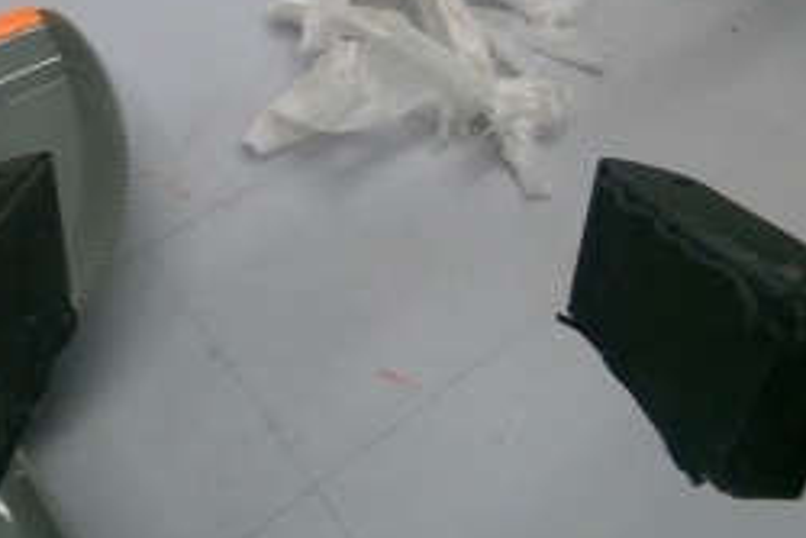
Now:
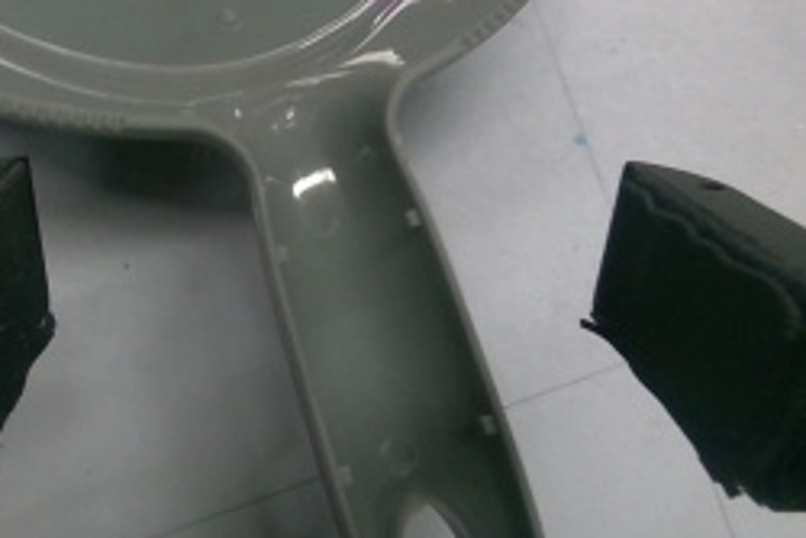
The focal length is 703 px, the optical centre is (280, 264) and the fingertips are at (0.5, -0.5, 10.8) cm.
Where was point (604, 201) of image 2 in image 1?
[242, 391]
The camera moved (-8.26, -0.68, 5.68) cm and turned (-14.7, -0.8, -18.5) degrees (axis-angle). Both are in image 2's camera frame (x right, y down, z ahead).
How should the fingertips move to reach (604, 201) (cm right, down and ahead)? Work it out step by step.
Match in image 1: (242, 391)
Lens distortion: small
With the camera's turn undone = (242, 391) rotated by (14.7, 0.8, 18.5) degrees = (243, 195)
Parallax in x = 243 - 604 = -361 px
Pixels from centre = 243 - 280 = -37 px
Depth = (focal length · move right - pixels from centre · move ahead) / parallax = (703 · (-8.26) - (-37) · 5.68) / (-361) = (-5806.78 - (-210.16)) / (-361) = -5596.62 / (-361) = 15.5 cm
Right of the camera = (x - centre x) · depth / focal length = (604 - 280) · 15.5 / 703 = 7.1 cm
Down from the camera = (y - centre y) · depth / focal length = (201 - 264) · 15.5 / 703 = -1.4 cm
Offset = (right, down, depth) - fingertips = (7.1, -1.4, 15.5) - (0.5, -0.5, 10.8) = (6.6, -0.9, 4.7) cm
Is that point where the fingertips would close? no
